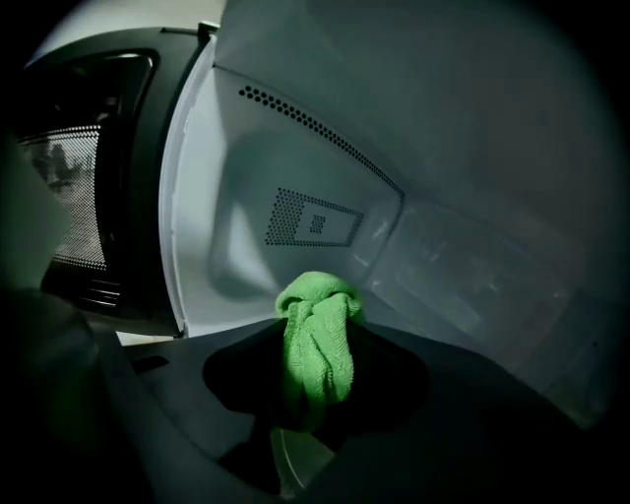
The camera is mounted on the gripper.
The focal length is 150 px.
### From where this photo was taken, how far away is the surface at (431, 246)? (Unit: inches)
7.6in.

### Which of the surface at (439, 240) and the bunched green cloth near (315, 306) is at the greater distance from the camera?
The surface at (439, 240).

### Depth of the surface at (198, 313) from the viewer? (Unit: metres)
0.098m.

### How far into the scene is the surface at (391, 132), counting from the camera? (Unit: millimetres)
95mm.

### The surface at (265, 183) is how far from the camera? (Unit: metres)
0.107m.

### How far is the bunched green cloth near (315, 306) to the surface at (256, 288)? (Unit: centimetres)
8.4cm.

